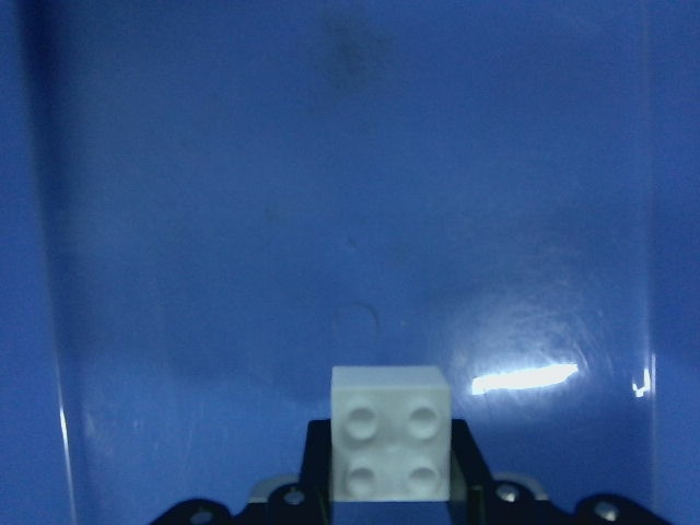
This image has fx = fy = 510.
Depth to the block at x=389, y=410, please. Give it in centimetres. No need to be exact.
It's roughly 14cm from the lens.
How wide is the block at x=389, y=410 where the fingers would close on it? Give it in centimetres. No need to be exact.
Close to 3cm.
